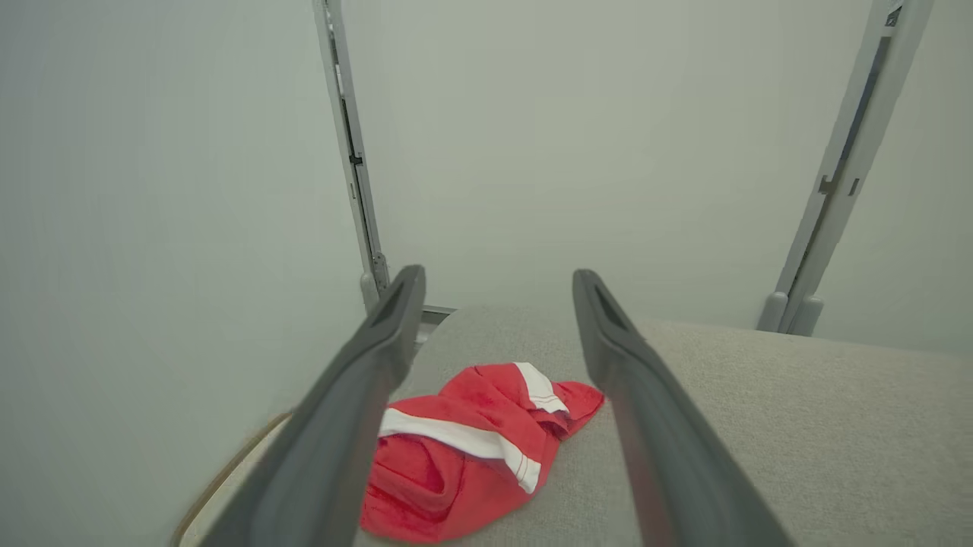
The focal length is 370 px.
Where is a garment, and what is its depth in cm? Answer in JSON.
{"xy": [471, 439], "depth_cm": 30.2}
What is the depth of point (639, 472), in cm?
6.4
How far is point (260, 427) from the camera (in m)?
0.628
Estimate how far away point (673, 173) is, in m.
0.748
